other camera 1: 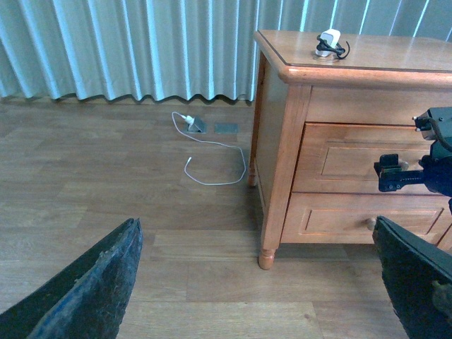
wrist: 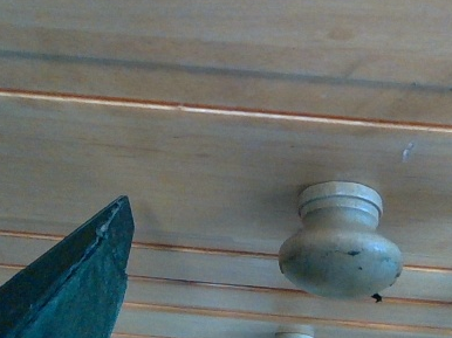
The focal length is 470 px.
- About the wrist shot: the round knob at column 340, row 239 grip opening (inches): 0.8
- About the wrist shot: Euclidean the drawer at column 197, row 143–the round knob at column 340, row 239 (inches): 1.3
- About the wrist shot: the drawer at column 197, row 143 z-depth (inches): 3.4
